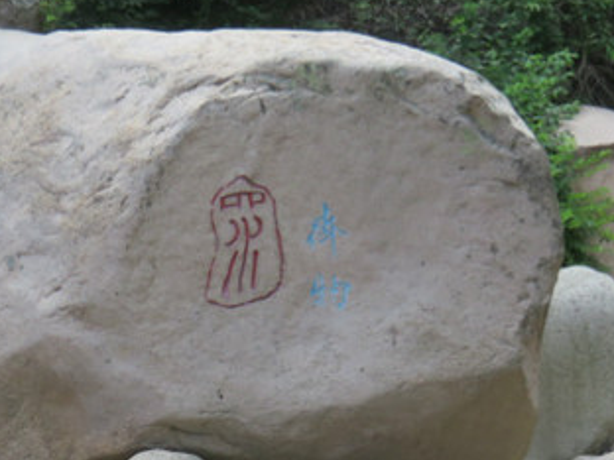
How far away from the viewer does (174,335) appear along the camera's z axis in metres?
5.43

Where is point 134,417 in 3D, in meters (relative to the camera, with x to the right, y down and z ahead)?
(-0.62, 0.68, 5.43)

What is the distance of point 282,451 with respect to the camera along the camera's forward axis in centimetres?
548

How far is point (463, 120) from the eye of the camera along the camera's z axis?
5667 mm

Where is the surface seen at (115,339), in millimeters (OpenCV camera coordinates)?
(-685, 390, 5410)

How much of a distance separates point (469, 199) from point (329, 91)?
0.65 meters

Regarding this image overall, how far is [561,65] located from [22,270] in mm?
3761

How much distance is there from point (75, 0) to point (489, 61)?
222cm

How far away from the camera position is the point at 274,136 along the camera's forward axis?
18.0 feet

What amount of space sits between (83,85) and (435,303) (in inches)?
61.1

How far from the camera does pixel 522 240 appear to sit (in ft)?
18.6

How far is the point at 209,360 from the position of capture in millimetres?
5446

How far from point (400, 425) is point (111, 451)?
3.44ft

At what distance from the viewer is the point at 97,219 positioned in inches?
214

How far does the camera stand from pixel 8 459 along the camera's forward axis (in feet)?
18.6

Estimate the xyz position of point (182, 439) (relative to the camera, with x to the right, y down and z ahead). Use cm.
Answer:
(-45, 76, 547)

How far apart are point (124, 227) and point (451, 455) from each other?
1.46 metres

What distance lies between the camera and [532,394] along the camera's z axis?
570 centimetres
